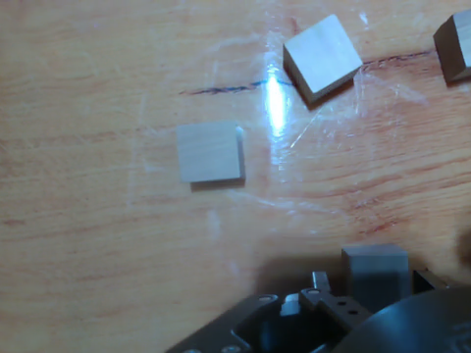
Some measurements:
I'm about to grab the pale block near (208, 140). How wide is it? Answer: ~3.2 cm.
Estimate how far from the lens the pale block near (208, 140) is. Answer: ~22.0 cm.
